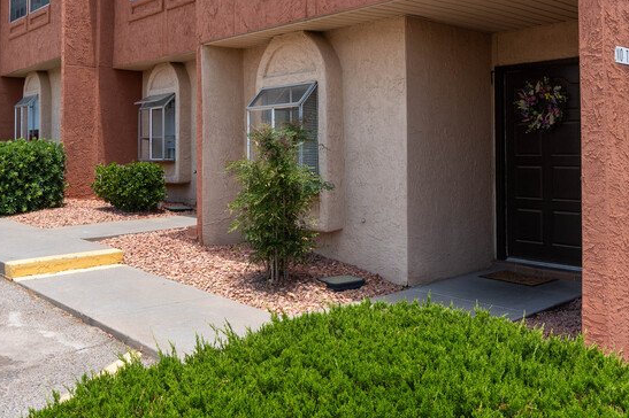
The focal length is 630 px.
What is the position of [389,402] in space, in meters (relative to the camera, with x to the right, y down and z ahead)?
(0.28, 0.74, 2.60)

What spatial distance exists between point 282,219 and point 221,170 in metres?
2.65

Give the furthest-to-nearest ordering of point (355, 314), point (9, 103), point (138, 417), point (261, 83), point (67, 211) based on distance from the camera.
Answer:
point (9, 103) → point (67, 211) → point (261, 83) → point (355, 314) → point (138, 417)

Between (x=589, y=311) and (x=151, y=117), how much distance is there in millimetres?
10468

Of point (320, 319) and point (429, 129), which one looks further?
point (429, 129)

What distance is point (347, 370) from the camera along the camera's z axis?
290cm

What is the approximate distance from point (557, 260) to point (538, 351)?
17.9 ft

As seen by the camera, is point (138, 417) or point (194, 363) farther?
point (194, 363)

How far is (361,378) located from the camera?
2.80m

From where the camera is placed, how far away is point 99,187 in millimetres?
12551

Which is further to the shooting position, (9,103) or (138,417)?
(9,103)

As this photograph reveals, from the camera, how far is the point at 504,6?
22.4 ft

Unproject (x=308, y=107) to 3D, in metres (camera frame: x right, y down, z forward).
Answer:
(-0.09, -1.33, 8.05)

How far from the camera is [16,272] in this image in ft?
24.5

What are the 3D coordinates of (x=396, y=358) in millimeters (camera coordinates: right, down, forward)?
(356, 661, 2977)

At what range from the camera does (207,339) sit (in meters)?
5.32

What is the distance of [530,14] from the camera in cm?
727

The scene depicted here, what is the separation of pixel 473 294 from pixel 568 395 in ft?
14.8

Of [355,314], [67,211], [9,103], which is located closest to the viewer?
[355,314]

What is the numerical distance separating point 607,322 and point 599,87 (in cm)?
171

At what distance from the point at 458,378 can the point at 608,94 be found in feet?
9.75

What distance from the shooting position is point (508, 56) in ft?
27.1

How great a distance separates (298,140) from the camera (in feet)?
23.7
